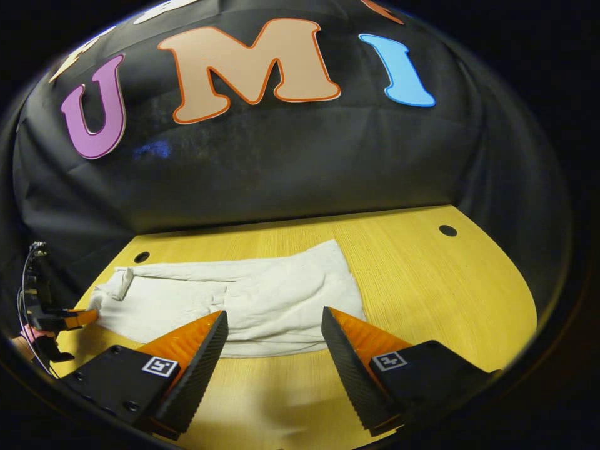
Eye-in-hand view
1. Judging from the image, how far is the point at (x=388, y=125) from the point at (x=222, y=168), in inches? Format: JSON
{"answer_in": 16.6}
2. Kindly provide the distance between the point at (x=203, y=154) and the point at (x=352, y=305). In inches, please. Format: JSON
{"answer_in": 18.1}
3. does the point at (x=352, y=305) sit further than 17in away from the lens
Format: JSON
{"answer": false}
